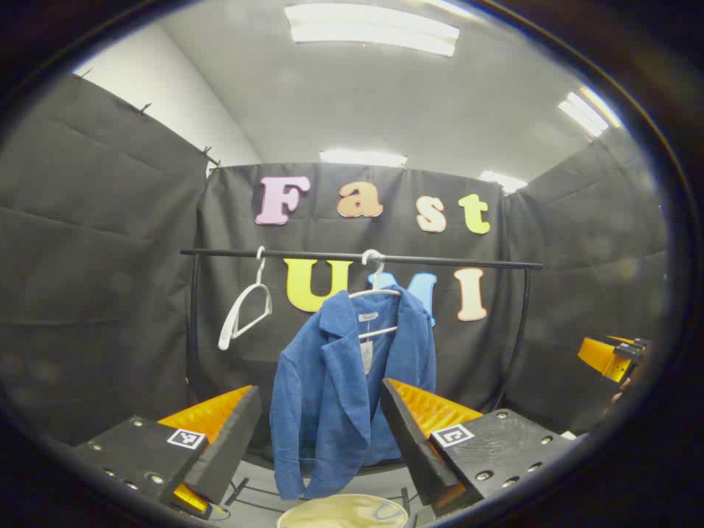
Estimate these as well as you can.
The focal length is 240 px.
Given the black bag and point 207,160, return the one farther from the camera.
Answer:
Not in this picture
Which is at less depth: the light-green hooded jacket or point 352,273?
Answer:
Not visible
